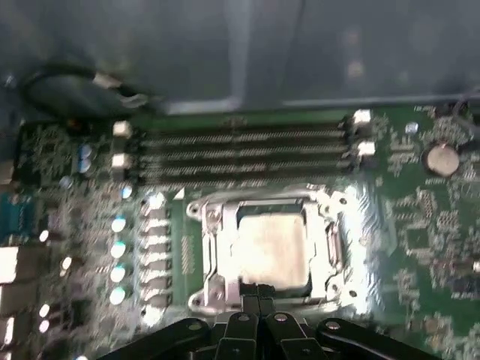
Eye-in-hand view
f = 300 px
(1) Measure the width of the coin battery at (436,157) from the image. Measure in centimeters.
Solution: Something like 2.0 centimeters.
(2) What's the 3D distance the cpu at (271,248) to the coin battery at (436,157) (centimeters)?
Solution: Straight line: 12.3 centimeters.
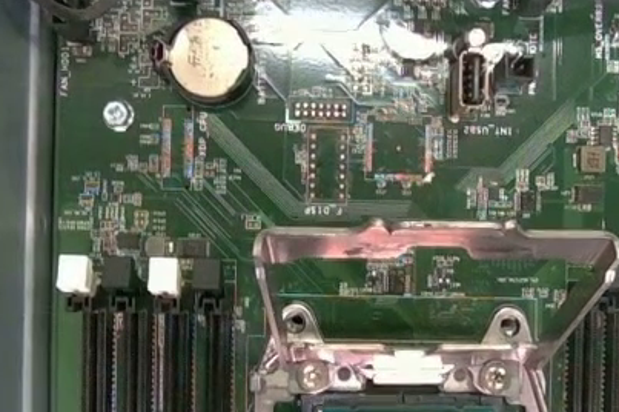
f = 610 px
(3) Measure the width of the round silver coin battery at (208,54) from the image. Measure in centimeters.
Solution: Something like 2.3 centimeters.
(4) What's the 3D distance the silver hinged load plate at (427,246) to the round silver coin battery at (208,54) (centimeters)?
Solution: Straight line: 7.4 centimeters.
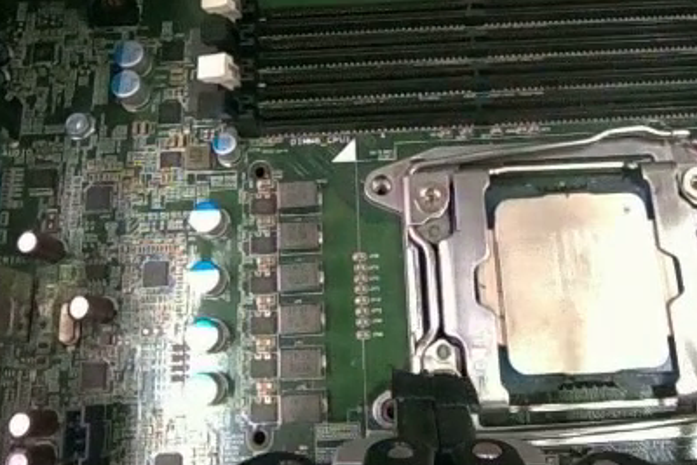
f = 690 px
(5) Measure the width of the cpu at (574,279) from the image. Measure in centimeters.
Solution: Something like 4.6 centimeters.
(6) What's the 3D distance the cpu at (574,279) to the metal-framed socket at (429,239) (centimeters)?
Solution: Straight line: 3.7 centimeters.
